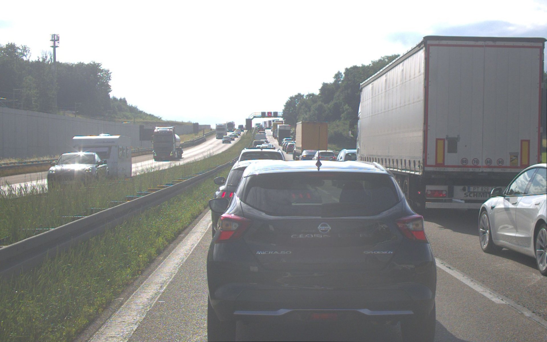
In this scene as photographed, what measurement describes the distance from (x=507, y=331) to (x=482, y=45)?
42.8ft

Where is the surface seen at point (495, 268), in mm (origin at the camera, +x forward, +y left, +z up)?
(13196, -3023, -1357)

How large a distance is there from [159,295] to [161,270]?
7.94 feet

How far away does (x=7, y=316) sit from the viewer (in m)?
7.04

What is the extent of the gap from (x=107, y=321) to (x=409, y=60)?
16873mm

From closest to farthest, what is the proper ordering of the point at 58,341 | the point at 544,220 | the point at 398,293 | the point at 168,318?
the point at 398,293, the point at 58,341, the point at 168,318, the point at 544,220

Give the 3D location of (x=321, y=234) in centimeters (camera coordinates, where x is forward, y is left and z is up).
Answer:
(702, -36, -48)

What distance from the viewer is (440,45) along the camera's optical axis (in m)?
20.8

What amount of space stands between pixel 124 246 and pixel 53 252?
185cm

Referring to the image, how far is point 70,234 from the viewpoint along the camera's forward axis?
1042cm

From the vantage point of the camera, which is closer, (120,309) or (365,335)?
(365,335)

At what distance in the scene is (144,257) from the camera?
44.2 feet

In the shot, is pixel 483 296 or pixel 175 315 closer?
pixel 175 315

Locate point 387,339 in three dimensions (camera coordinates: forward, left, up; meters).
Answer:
(7.34, -0.87, -1.29)

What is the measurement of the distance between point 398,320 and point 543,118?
14784mm

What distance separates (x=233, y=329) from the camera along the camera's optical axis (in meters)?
7.21

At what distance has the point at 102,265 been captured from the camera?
1017 centimetres

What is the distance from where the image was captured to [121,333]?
830 cm

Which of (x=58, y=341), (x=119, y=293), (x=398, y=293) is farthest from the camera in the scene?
(x=119, y=293)

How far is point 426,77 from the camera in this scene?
20937 millimetres

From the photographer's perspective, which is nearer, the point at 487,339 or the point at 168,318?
the point at 487,339

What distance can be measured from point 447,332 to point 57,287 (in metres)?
3.36

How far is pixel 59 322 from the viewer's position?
818 cm
